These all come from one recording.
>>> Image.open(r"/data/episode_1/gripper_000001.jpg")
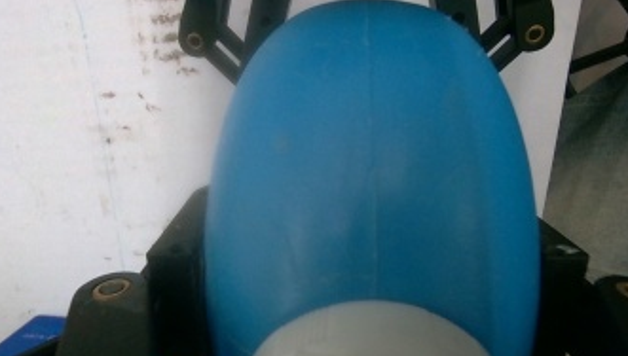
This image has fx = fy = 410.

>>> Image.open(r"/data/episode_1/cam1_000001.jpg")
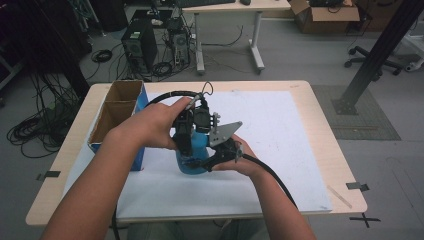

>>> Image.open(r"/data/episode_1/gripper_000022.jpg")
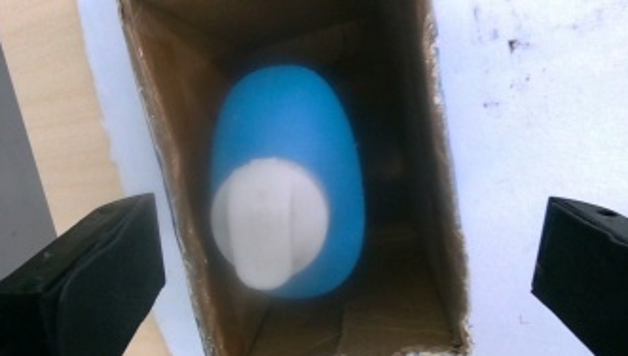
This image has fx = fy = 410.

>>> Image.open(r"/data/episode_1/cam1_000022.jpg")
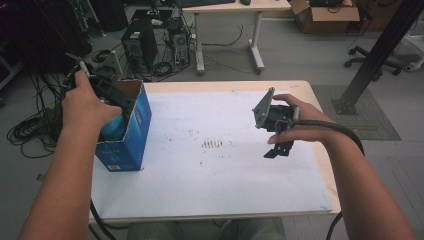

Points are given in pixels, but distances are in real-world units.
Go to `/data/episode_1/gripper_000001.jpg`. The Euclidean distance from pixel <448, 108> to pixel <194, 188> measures 24 centimeters.
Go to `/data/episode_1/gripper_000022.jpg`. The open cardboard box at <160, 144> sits 15 centimeters from the camera.
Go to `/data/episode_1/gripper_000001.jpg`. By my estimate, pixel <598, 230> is 38 centimeters from the camera.
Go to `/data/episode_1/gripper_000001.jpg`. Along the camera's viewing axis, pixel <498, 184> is 7 centimeters out.
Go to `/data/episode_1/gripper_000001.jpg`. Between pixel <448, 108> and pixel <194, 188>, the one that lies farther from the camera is pixel <194, 188>.
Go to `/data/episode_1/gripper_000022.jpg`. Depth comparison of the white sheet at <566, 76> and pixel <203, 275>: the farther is the white sheet at <566, 76>.
